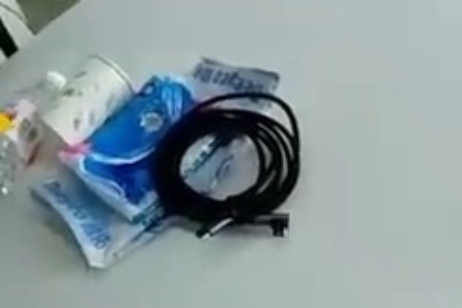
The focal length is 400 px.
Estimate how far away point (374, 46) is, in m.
0.370
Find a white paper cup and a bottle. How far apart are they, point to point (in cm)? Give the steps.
White paper cup: pixel (98, 87), depth ≈ 34.1 cm
Bottle: pixel (12, 151), depth ≈ 35.4 cm
Difference in the image plane ≈ 11.1 cm
Depth difference = 35.4 - 34.1 = 1.3 cm
Distance = √(difference in the image plane² + depth difference²) = √(11.1² + 1.3²) = 11.2 cm
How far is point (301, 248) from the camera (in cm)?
23.8
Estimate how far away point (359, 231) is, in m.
0.235
